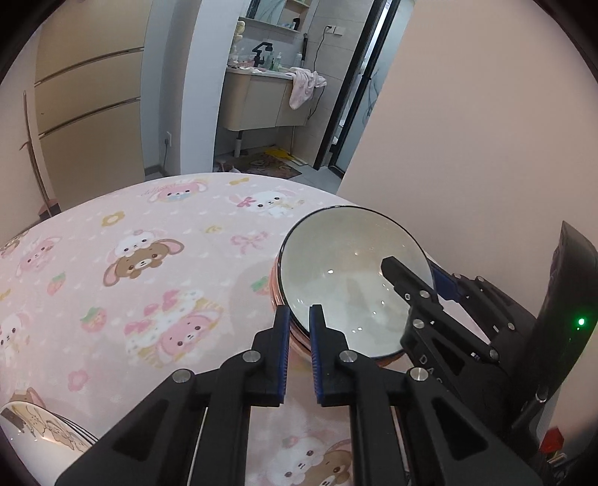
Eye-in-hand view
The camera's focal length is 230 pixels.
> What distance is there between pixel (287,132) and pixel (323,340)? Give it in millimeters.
about 2299 millimeters
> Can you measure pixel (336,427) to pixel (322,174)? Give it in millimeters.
about 2086 millimeters
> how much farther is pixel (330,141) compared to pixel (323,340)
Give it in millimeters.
about 1816 millimeters
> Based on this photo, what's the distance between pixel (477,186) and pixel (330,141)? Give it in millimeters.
about 1815 millimeters
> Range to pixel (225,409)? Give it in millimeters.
about 52 millimeters
